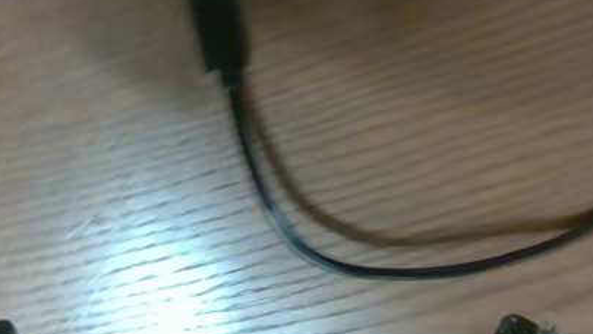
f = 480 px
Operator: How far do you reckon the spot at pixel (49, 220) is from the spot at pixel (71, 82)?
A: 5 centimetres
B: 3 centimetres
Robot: A
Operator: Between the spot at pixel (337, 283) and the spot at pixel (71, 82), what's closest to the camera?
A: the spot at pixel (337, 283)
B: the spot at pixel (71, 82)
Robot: B
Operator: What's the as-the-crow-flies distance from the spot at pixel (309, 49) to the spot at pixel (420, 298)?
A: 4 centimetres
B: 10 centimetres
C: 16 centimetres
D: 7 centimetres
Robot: B
